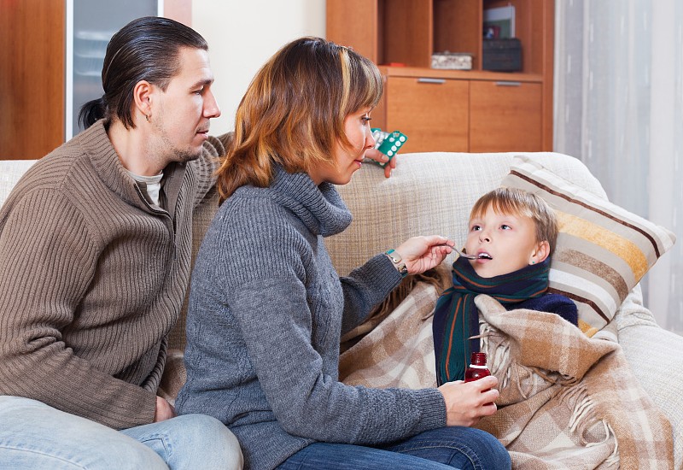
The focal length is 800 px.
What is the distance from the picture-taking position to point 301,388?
1172 mm

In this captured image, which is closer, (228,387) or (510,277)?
(228,387)

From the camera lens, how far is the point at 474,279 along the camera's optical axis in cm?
172

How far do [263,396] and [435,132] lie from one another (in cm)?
263

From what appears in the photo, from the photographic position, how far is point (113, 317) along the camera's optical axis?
1.43 m

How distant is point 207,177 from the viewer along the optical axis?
5.76 ft

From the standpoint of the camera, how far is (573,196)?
1.89 meters

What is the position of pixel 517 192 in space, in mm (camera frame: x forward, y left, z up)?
(1794, -395, 95)

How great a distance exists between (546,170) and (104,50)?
176cm

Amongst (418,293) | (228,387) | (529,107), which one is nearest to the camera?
(228,387)

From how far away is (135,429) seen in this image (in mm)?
1333

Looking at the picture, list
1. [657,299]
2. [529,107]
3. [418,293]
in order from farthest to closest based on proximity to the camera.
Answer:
[529,107]
[657,299]
[418,293]

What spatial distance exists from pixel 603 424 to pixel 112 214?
0.98 metres

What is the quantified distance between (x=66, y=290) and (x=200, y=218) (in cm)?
52

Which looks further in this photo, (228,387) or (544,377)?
(544,377)

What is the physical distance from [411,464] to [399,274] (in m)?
0.56

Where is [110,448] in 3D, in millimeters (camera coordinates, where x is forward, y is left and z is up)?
(1163, 335, -309)

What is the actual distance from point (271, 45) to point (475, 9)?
1.00 m

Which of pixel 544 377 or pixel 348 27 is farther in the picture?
pixel 348 27

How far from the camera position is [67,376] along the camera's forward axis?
51.7 inches

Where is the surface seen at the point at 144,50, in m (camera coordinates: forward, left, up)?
(1.53, 0.38, 0.35)

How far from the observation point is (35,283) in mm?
1288

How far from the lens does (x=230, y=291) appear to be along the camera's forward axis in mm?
1185
